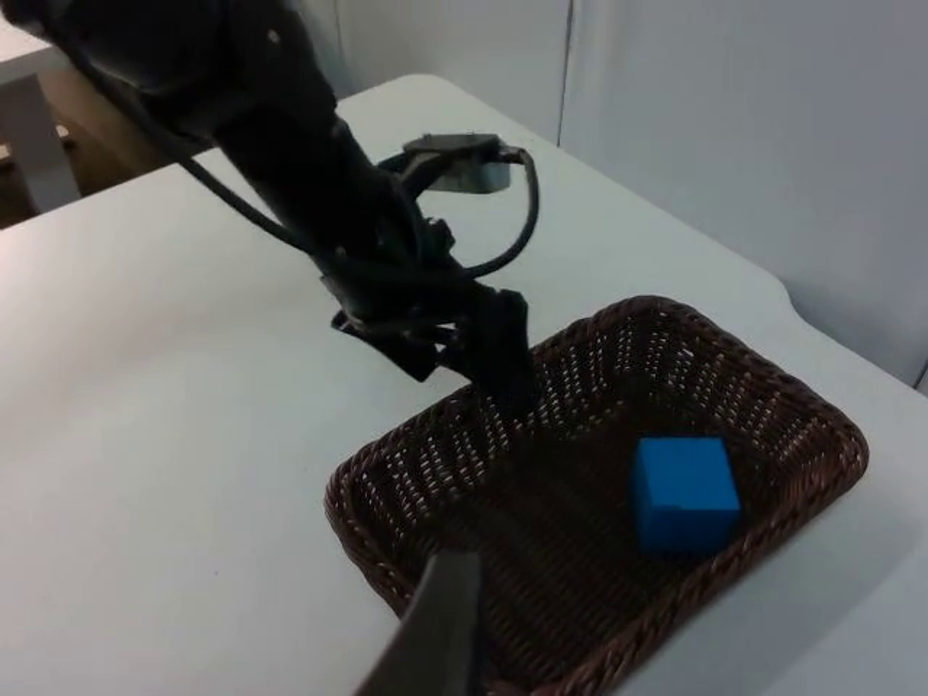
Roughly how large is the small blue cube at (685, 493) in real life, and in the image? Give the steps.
Physical size ≈ 6.9 cm
Opposite edges: (685, 438), (685, 553)
Size in pixels = 553 − 438 = 115 px
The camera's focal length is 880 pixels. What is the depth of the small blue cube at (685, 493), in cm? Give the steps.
Depth = focal length × physical size ÷ size in pixels = 880 × 6.9 ÷ 115 = 52.8 cm
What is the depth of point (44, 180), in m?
1.229
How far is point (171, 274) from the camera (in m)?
0.739
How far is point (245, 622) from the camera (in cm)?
52.0
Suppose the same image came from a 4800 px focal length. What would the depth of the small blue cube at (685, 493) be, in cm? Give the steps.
Depth = focal length × physical size ÷ size in pixels = 4800 × 6.9 ÷ 115 = 288.0 cm
